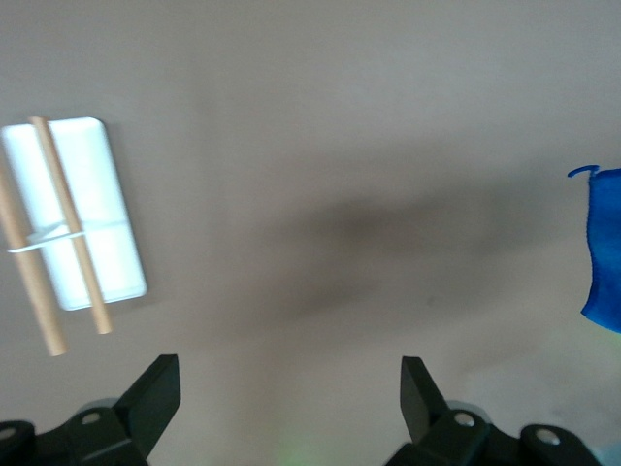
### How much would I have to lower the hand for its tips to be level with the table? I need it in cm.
39.4 centimeters

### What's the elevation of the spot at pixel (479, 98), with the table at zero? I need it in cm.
0.0 centimeters

